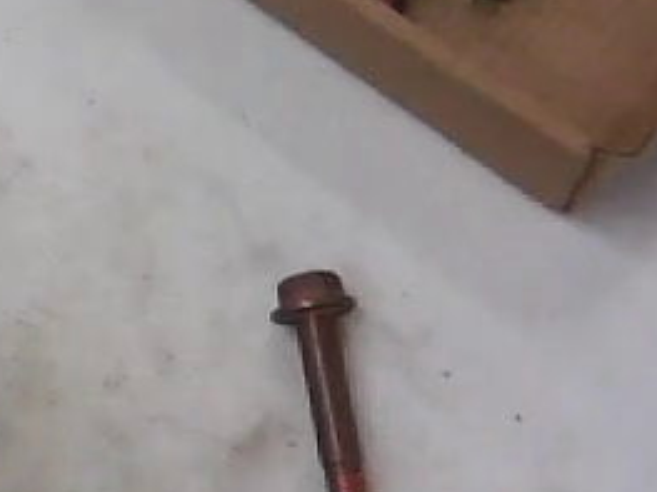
Question: How far is the spot at pixel column 273, row 143 to the spot at pixel column 640, row 378 (millimeters)?
Answer: It's about 105mm.

Question: Depth of the spot at pixel column 455, row 243 from the viewer (millimeters)?
Answer: It's 310mm away.

Question: What's the distance to the spot at pixel column 328, row 368 from the camera position (millimeters)?
Answer: Somewhere near 289mm.

Question: Camera distance of the spot at pixel column 28, row 198 (millimeters)?
Answer: Close to 312mm.

Question: In this picture, how far from the camera is the spot at pixel column 306, row 253 (millimeters)?
Answer: That's 308mm.

Question: Say the depth of the spot at pixel column 640, row 378. Use millimeters.
Answer: Close to 300mm.

Question: How far into the scene is the spot at pixel column 236, row 298, counting from the camera (millimeters)?
Answer: About 304mm.

Question: I'd like the distance from the camera to the spot at pixel column 273, row 143. Use millimeters.
Answer: It's roughly 318mm from the lens.

